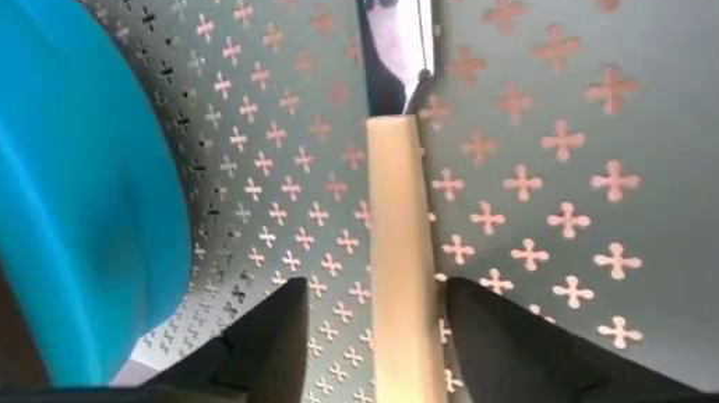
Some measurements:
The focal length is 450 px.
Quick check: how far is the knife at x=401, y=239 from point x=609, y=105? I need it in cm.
Roughly 4.4cm.

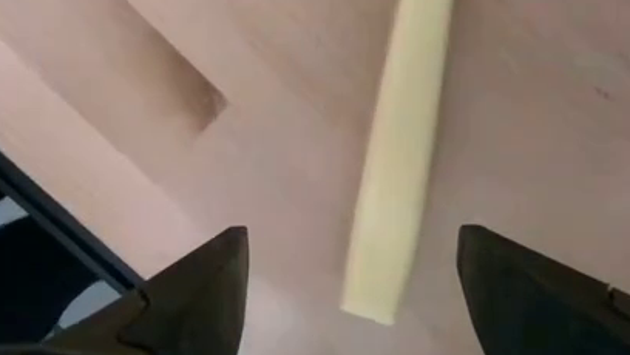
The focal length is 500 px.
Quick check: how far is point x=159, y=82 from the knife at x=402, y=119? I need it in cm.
Roughly 7.6cm.

